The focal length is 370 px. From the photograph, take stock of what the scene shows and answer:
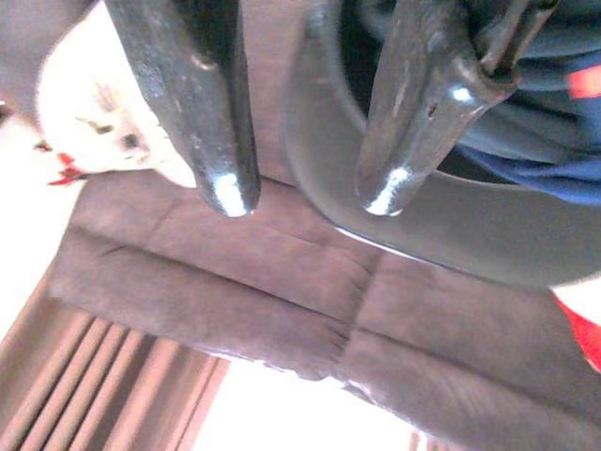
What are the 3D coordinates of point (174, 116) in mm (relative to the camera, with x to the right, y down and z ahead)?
(-21, -19, 63)

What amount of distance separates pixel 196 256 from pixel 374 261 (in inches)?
19.10

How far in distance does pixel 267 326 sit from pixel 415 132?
94.0cm

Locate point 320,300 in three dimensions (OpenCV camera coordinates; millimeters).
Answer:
(54, 179, 957)

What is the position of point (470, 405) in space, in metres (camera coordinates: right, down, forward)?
(0.415, 0.426, 0.903)

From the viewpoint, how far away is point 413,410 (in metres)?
0.908

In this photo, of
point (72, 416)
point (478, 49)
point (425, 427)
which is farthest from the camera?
point (72, 416)

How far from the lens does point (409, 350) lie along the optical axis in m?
0.927

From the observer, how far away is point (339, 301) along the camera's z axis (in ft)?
3.133

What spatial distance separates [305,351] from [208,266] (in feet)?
1.137

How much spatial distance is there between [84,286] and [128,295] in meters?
0.163

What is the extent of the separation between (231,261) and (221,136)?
0.966 metres

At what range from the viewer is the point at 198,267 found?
3.455 feet

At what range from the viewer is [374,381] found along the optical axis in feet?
3.025

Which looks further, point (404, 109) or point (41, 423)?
point (41, 423)

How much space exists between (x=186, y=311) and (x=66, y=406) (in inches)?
24.02

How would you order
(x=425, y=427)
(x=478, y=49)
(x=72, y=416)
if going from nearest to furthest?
(x=478, y=49), (x=425, y=427), (x=72, y=416)

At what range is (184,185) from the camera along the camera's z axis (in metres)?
1.099

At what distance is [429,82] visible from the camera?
0.198ft

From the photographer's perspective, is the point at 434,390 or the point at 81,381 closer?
the point at 434,390

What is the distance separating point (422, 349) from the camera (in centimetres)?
92.5

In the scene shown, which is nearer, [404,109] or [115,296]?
[404,109]

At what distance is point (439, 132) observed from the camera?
6.4 centimetres
